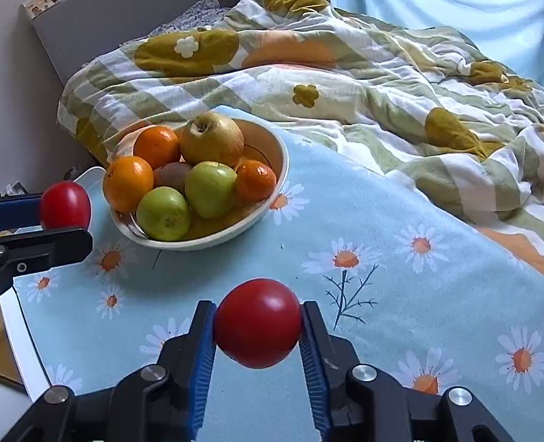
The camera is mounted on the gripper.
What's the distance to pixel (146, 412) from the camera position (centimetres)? ~6.2 centimetres
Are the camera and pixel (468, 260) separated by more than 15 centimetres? yes
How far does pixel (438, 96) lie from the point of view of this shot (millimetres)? ~759 millimetres
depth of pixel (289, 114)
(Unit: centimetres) ~75.2 centimetres
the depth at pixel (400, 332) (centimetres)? ~23.5 centimetres
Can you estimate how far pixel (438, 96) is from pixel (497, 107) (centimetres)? ~18.1 centimetres
